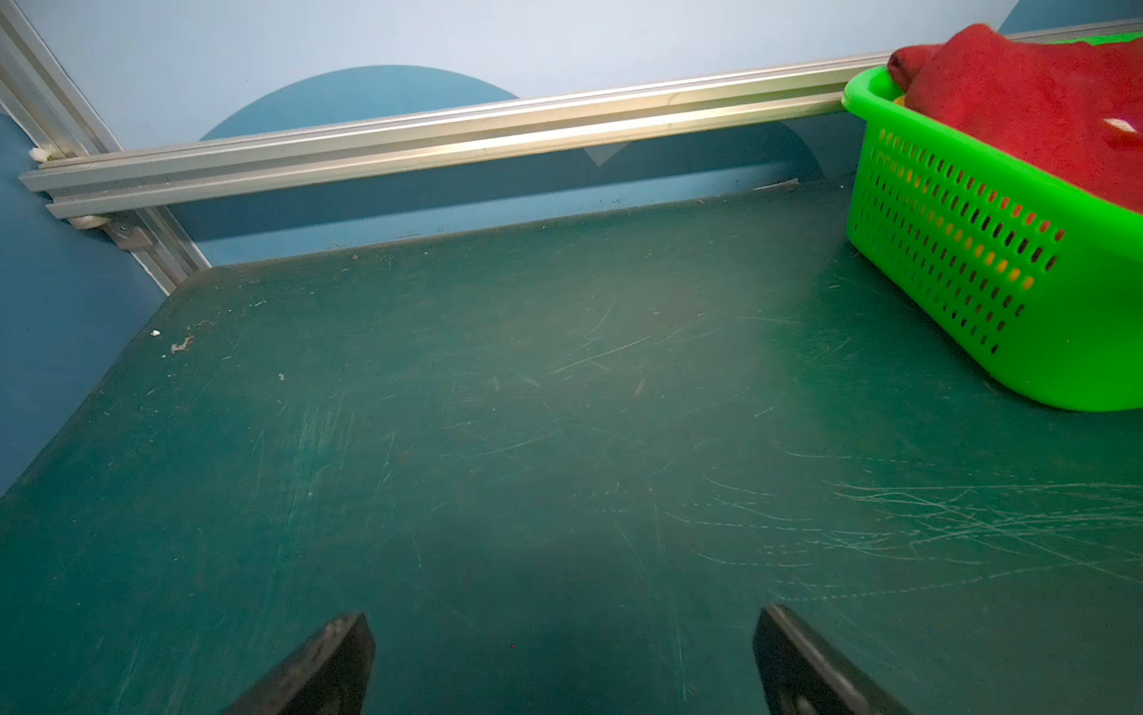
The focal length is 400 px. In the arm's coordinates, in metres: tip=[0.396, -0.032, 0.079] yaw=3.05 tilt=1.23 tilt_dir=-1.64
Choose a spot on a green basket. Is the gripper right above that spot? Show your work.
Green basket: pixel (1014, 254)
Going straight down, the gripper lands at: (582, 658)
Offset right in the image ≈ 0.206 m
Offset up in the image ≈ 0.131 m
Image right, in the arm's axes = (cos(yaw), sin(yaw)) = (cos(3.05), sin(3.05)) = (-0.996, 0.091)
Image up, in the arm's axes = (-sin(yaw), cos(yaw)) = (-0.091, -0.996)
Move = offset right × image right + offset up × image up = 0.206 × (-0.996, 0.091) + 0.131 × (-0.091, -0.996) = (-0.217, -0.112) m
Target = tip + move = (0.396, -0.032) + (-0.217, -0.112) = (0.179, -0.144) m
Length of the move = √((-0.217)² + (-0.112)²) = 0.244 m
Lined up (within 0.02 m)? 0.244 ≥ 0.02, so no
